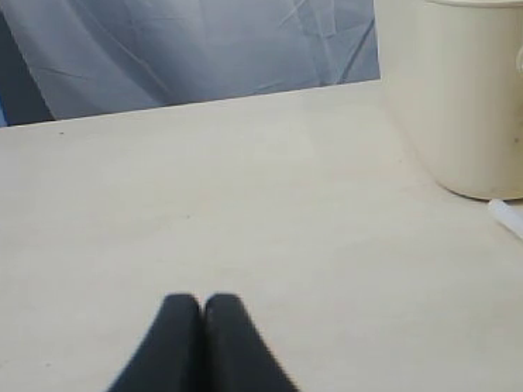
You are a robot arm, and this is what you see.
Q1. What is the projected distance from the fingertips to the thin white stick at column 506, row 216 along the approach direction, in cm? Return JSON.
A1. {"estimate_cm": 30.9}

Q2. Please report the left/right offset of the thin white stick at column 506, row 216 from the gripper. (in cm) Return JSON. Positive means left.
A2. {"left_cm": -19.8}

